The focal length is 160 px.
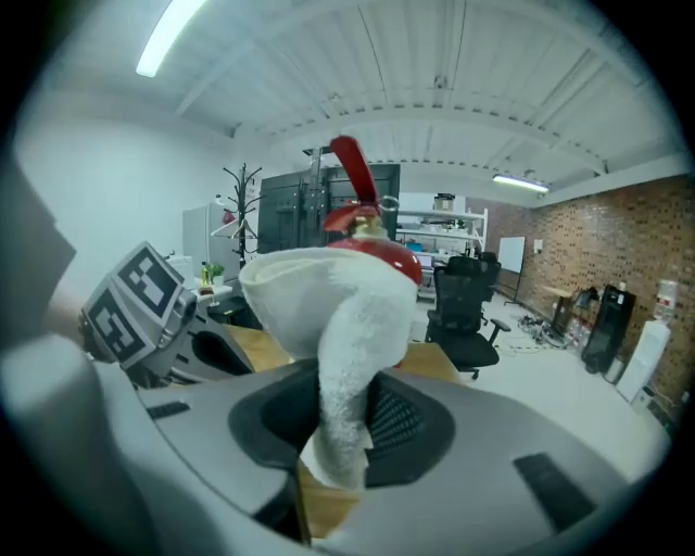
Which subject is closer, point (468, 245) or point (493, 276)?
point (493, 276)

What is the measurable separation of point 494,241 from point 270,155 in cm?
538.5

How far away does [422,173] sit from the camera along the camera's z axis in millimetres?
2996

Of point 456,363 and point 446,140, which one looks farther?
point 446,140

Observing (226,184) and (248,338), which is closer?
(248,338)

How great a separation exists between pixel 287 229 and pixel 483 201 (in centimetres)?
433.6

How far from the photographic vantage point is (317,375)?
82 millimetres

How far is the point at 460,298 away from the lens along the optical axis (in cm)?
127.9

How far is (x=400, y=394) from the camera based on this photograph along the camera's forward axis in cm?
6.2

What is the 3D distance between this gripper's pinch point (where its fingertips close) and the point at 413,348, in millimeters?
618

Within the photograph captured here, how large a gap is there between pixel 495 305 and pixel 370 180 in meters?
4.269

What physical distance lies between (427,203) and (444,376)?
379.7 cm

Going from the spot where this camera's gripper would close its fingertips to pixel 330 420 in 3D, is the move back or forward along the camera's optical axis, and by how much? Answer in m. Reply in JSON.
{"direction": "back", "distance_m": 0.028}

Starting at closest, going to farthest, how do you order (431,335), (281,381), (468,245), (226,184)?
(281,381) → (431,335) → (226,184) → (468,245)

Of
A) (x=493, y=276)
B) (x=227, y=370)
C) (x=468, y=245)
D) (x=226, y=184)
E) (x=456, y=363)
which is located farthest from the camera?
(x=468, y=245)

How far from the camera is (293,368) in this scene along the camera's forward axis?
80mm

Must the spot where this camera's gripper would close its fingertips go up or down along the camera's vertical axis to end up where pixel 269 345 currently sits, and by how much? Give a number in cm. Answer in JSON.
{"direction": "down", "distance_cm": 22.2}

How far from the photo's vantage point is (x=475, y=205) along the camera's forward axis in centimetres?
307.9

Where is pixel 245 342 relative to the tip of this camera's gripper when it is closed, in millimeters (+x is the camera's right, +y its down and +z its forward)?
(-397, 219, 463)

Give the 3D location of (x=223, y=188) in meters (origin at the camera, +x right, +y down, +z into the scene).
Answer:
(-1.704, -1.204, 1.784)

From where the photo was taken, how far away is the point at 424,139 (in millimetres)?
2070

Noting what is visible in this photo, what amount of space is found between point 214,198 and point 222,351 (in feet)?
8.126

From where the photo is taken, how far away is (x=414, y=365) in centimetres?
50.2

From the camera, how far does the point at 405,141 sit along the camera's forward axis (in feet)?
7.331

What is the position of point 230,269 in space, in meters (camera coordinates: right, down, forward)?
(-1.294, -0.060, 1.606)

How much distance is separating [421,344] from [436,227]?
3.147 meters

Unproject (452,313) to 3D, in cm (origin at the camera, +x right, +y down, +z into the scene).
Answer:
(94.2, 33.9, 128.2)
